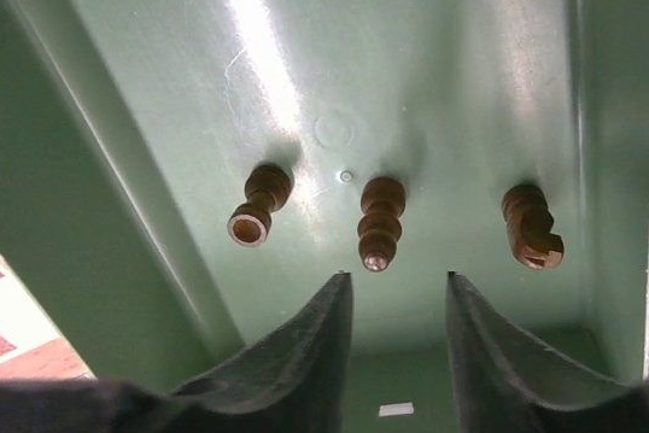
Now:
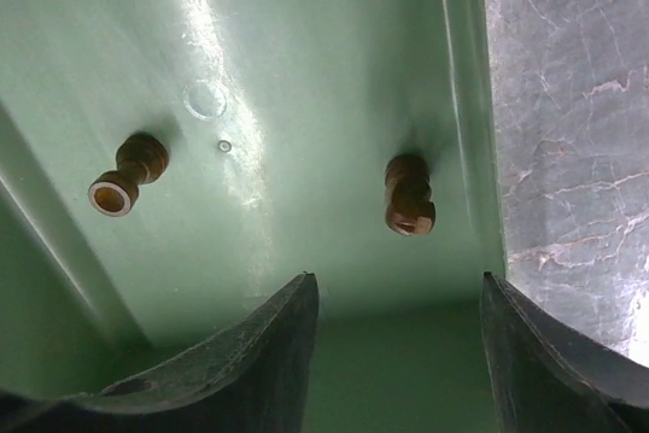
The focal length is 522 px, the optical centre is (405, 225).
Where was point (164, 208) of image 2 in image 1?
[283, 235]
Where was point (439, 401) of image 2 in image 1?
hidden
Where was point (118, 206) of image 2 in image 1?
[254, 237]
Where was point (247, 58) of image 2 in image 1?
[378, 92]
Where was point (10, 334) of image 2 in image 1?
[142, 355]
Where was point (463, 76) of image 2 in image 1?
[591, 109]
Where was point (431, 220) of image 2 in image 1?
[560, 253]
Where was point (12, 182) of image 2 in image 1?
[144, 209]
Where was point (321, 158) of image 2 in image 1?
[440, 188]
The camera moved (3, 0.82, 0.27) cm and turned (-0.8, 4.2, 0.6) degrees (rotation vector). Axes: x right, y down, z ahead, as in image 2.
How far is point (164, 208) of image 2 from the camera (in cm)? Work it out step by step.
In image 1: (283, 235)
Lens distortion: small
With the camera's turn undone = (283, 235) rotated by (0.8, -4.2, -0.6) degrees = (242, 229)
Parallax in x = 242 - 164 = 78 px
Pixels from centre = 242 - 405 = -163 px
Depth = (focal length × move right - pixels from centre × move ahead) / parallax = (522 × 3 - (-163) × 0.27) / 78 = (1566 - (-44.01)) / 78 = 1610.01 / 78 = 20.6 cm
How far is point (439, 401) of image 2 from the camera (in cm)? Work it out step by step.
In image 1: hidden, so can't triangulate
Depth ≈ 19.9 cm
